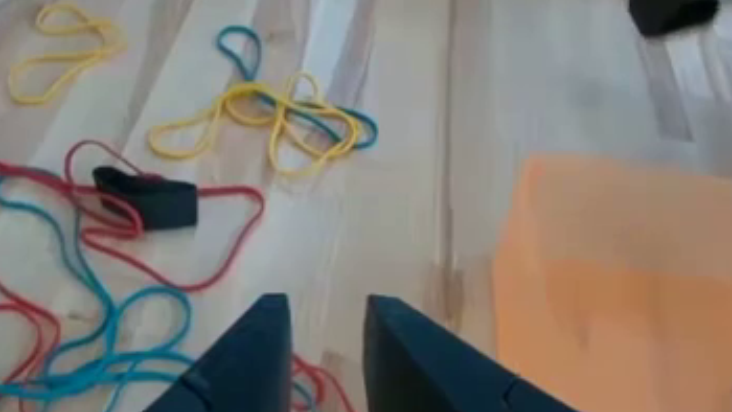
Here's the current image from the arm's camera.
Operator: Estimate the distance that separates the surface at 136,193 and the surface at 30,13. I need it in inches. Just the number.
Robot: 7.7
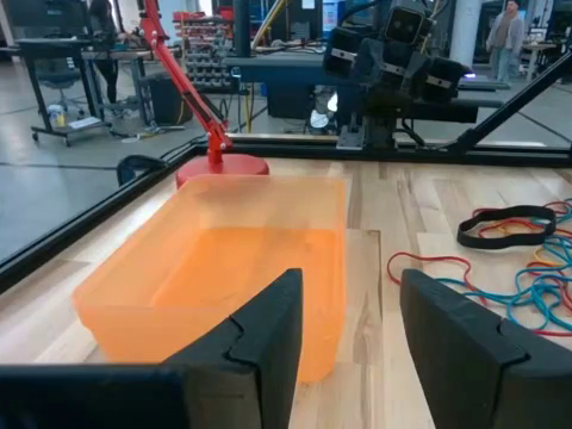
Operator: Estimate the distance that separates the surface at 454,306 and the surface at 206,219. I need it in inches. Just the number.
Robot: 12.9
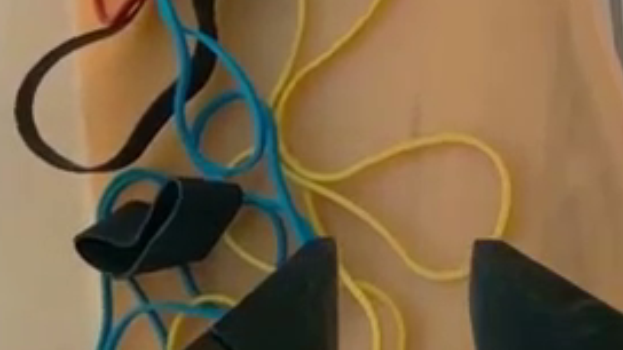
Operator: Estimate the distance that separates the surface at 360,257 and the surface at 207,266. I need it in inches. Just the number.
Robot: 2.0
